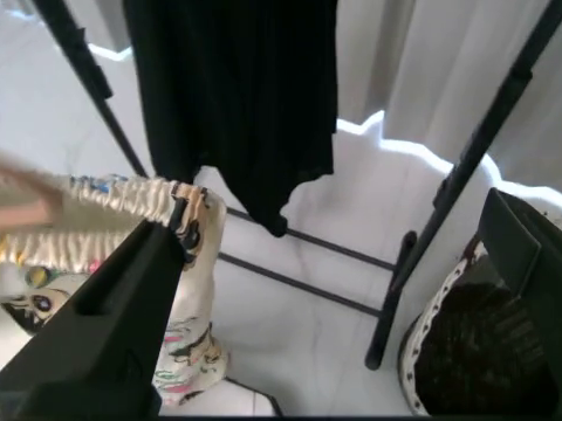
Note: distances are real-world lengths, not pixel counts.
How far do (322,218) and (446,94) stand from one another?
0.503m

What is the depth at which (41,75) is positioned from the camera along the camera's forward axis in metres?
1.459

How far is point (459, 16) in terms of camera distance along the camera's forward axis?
2.712ft

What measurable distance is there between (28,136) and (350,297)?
1.187 metres

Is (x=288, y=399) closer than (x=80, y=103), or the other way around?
(x=288, y=399)

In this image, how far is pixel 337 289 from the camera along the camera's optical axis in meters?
1.043

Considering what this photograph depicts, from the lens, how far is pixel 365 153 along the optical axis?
1.246 metres

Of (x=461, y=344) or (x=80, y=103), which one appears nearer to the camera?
(x=461, y=344)

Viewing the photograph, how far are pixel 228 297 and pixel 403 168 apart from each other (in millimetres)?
689

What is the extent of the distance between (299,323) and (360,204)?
1.361 feet

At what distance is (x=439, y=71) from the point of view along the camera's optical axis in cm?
97.6

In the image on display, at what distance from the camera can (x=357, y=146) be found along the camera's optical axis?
1.255 meters

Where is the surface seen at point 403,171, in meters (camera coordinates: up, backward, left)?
(0.131, -1.221, -0.408)

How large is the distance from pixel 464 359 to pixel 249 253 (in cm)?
63.8

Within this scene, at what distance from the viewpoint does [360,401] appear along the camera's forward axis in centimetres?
89.8

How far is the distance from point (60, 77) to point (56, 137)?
0.941ft

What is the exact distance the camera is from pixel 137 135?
1.327m

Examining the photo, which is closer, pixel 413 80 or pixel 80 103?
pixel 413 80

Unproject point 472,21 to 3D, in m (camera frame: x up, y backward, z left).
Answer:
(0.432, -0.815, -0.437)

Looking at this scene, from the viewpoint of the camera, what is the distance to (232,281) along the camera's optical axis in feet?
3.480

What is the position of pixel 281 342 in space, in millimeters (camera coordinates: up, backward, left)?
(-342, -978, -4)
